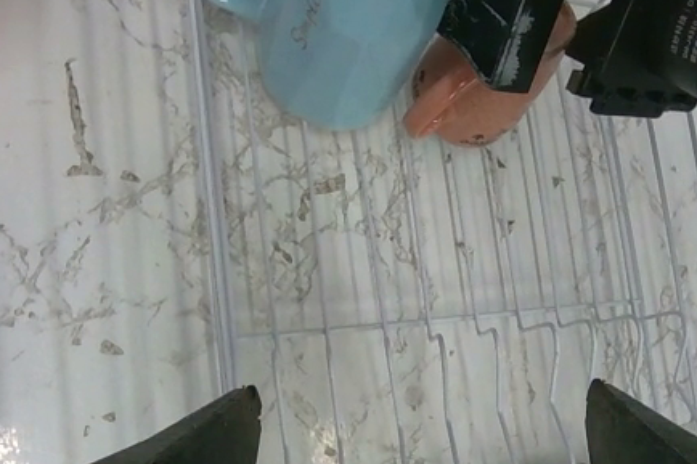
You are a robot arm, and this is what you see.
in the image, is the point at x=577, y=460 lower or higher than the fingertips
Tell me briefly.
In the image, the point at x=577, y=460 appears lower than the fingertips.
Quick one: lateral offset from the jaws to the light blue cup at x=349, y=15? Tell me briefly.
Just about 3.2 centimetres left.
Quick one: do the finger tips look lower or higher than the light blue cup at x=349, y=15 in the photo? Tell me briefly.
The finger tips are lower in the photo.
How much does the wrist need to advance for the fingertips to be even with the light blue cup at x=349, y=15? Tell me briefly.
Something like 19.6 centimetres.
